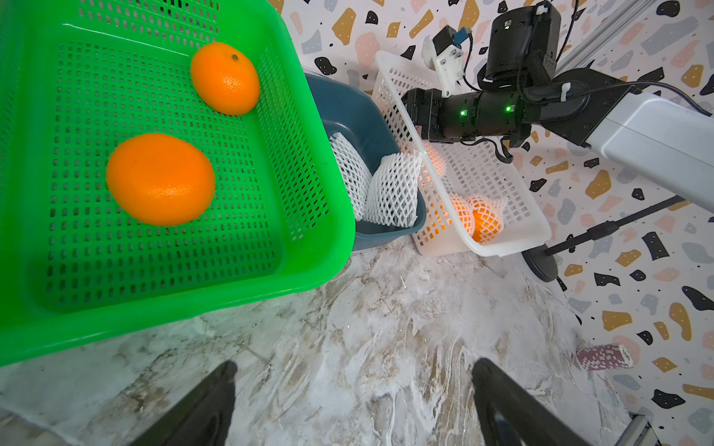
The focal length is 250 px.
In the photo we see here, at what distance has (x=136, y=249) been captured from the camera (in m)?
0.213

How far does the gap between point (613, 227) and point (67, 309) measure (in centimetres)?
75.5

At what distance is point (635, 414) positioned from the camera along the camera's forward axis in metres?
0.515

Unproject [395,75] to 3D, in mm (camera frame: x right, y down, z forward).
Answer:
(74, -256, 437)

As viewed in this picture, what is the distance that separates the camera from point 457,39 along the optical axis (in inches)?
13.40

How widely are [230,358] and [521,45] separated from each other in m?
0.416

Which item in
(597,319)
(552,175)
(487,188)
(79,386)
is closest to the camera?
(79,386)

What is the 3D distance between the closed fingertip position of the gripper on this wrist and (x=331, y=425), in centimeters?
18.2

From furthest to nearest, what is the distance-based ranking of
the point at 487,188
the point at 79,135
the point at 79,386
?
the point at 487,188 → the point at 79,135 → the point at 79,386

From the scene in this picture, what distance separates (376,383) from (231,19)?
17.02 inches

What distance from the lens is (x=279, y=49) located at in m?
0.285

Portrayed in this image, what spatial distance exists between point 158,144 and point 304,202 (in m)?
0.126

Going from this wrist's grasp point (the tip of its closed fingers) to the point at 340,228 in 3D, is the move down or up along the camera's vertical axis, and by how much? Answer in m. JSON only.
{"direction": "up", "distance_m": 0.053}

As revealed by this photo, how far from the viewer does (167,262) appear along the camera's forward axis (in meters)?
0.221

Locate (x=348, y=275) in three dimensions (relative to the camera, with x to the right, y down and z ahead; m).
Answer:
(-0.006, 0.052, 0.312)

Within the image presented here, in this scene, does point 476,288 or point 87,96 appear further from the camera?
point 476,288

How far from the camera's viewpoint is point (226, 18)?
0.993ft

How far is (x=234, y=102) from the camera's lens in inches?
11.82

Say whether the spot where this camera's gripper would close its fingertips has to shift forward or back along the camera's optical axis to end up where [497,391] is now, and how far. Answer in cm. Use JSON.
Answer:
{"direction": "back", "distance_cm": 1.7}

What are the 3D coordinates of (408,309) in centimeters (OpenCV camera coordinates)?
(7.5, 9.7, 33.6)

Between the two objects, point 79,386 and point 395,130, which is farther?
point 395,130

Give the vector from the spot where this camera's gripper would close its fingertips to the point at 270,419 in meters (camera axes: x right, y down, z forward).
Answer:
(-0.070, 0.099, 0.117)

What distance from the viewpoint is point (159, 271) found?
0.215m

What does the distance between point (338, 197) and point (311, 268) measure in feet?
0.227

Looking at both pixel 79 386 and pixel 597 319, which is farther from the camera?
pixel 597 319

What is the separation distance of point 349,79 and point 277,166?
34.0cm

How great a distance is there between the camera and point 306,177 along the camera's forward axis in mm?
255
